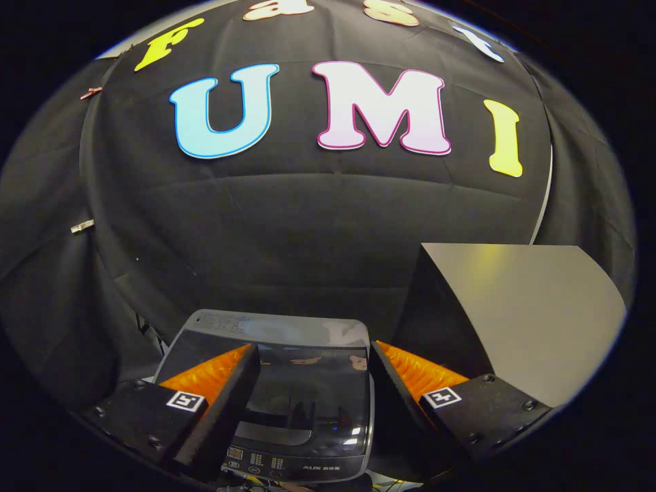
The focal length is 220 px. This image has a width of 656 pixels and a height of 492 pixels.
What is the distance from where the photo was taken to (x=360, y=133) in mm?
478

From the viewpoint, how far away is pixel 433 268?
21.2cm

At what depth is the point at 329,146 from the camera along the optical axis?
492 mm

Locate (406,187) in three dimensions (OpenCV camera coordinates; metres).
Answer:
(0.205, -0.176, 0.543)

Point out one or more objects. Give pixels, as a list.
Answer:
- control panel [282, 468]
- top-loading washing machine [282, 328]

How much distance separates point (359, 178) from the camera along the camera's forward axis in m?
0.533

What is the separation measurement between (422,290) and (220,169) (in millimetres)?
553

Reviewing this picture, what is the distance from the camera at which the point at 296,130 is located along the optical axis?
0.470m

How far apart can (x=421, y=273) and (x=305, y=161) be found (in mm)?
412

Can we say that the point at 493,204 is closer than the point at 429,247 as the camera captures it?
No

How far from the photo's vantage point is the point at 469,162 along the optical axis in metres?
0.502

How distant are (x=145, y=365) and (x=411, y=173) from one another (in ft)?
4.942

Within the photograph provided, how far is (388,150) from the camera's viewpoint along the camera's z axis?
49.9cm

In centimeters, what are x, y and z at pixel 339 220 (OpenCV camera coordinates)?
(3.0, -7.7, 58.1)

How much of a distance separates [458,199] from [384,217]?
239 millimetres

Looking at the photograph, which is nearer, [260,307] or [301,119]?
[301,119]

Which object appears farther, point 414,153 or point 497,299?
point 414,153

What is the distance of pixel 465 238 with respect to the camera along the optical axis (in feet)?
2.002
